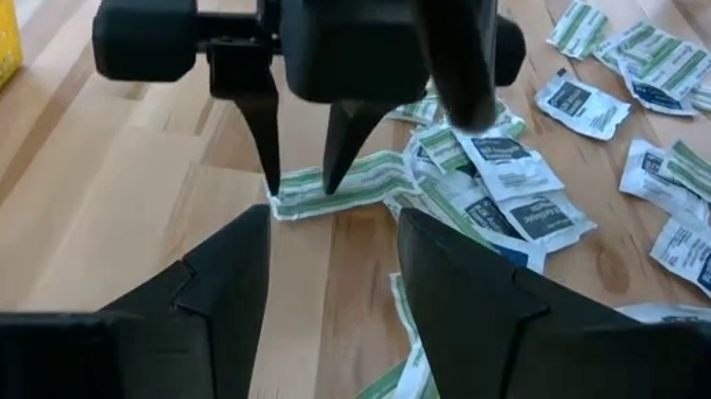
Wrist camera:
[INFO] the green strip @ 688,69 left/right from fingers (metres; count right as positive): 0.30
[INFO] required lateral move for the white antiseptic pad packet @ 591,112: right
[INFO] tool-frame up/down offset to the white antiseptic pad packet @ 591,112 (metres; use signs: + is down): 0.02
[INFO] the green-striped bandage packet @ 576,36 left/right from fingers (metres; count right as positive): 0.23
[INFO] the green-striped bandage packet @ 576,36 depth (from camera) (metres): 0.38
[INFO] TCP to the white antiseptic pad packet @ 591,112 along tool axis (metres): 0.21
